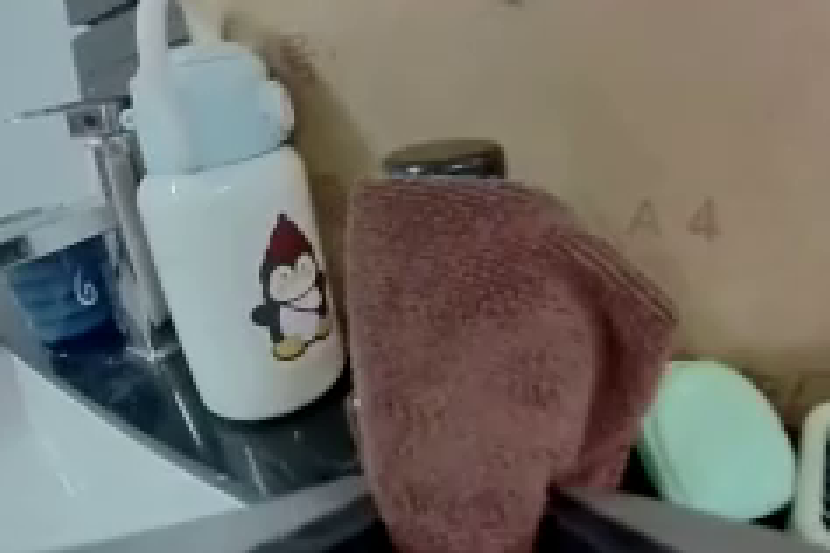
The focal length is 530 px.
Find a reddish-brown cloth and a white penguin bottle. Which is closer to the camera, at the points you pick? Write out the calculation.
Reddish-brown cloth: pixel (478, 390), depth ≈ 8.7 cm
White penguin bottle: pixel (225, 257), depth ≈ 22.2 cm
Depths: 8.7 < 22.2
Closer to the camera: reddish-brown cloth
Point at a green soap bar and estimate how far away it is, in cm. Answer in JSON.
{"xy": [719, 435], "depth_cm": 18.0}
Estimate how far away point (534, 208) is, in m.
0.095
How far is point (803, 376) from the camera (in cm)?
20.3
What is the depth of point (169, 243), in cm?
22.0
